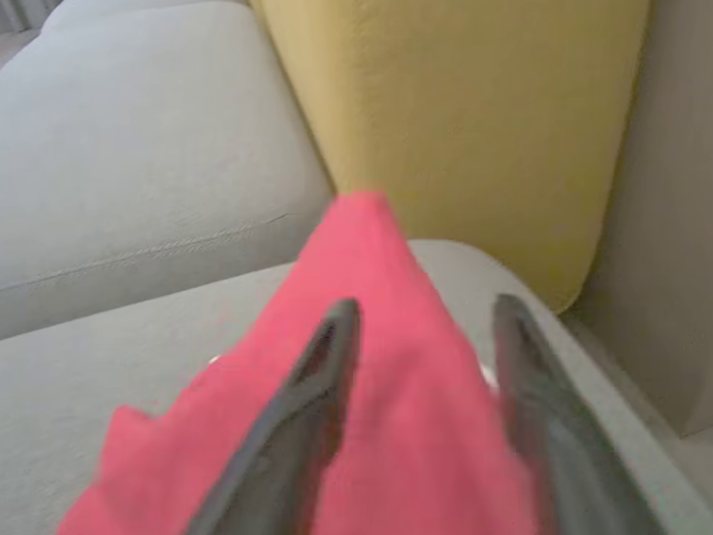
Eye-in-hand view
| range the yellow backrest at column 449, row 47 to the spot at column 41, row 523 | 407 millimetres |
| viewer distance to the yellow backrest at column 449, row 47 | 406 millimetres |
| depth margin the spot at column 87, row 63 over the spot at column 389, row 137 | 473 millimetres |
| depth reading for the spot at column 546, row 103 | 452 millimetres |
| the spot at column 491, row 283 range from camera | 380 millimetres |
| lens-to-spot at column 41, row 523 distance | 256 millimetres |
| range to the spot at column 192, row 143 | 635 millimetres |
